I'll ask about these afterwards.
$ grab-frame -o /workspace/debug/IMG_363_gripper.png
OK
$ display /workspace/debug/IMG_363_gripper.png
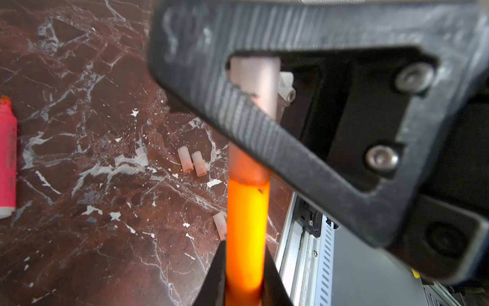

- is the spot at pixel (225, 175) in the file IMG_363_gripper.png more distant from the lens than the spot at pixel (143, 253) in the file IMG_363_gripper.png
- Yes.
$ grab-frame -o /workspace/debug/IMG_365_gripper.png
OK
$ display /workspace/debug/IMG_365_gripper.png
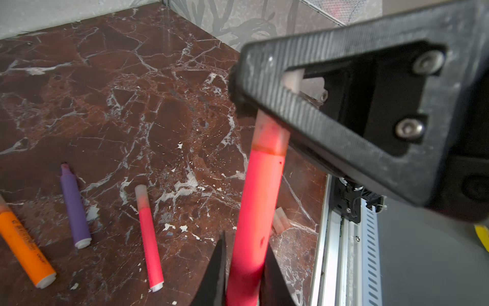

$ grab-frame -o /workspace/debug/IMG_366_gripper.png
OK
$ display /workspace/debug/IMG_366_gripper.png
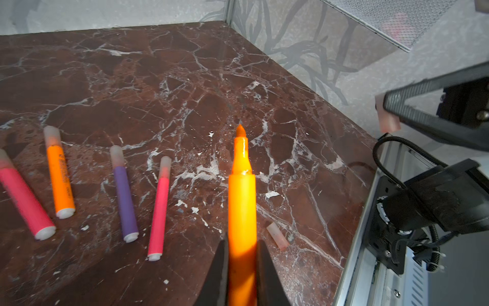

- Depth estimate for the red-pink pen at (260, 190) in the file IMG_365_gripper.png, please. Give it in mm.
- 65 mm.
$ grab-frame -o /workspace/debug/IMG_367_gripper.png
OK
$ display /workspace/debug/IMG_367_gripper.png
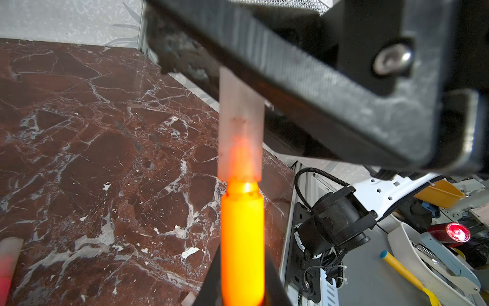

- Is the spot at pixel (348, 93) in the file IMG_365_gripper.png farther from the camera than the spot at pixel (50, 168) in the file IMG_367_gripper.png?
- No.
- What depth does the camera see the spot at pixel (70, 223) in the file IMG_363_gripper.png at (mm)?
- 173 mm.
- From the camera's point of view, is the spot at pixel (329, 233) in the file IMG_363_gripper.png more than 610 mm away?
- No.
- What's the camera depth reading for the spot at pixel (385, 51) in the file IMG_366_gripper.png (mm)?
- 473 mm.
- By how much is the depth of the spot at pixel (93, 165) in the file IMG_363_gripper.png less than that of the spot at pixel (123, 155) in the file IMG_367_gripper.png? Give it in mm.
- 106 mm.
